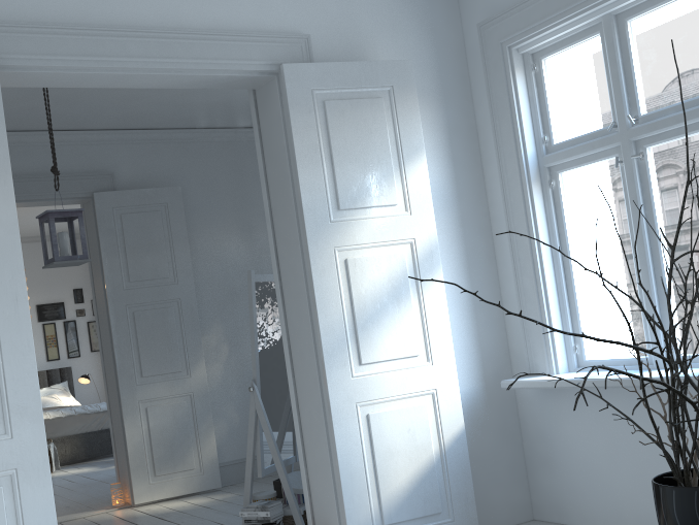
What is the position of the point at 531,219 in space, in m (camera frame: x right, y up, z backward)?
(0.88, 0.21, -4.48)

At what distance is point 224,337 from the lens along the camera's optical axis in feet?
23.7

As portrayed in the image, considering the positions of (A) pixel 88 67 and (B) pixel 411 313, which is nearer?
(A) pixel 88 67

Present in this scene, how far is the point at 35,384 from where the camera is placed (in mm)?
3413

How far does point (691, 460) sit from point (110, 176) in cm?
578

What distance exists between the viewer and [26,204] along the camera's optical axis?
21.7 feet

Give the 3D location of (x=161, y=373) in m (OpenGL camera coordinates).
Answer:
(-1.41, -0.83, -6.77)

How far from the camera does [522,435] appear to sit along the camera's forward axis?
187 inches

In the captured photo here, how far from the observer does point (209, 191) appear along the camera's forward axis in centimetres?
731

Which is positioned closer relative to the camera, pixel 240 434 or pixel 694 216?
pixel 694 216

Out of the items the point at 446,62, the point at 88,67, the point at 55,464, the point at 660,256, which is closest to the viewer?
the point at 88,67

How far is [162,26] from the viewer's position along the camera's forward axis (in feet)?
13.0

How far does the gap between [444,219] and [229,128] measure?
320cm

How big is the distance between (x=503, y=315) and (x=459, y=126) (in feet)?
3.29

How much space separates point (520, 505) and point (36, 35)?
3.20 metres

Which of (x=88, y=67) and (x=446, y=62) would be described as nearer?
(x=88, y=67)

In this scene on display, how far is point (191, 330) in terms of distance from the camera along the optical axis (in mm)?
6896

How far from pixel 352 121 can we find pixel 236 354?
3.39 metres

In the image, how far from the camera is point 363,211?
4282 millimetres

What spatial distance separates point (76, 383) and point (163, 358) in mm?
5787

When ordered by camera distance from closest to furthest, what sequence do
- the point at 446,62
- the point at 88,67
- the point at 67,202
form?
the point at 88,67 → the point at 446,62 → the point at 67,202

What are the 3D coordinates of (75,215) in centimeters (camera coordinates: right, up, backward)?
(-162, 28, -537)

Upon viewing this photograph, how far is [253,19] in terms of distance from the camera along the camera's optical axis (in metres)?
4.22
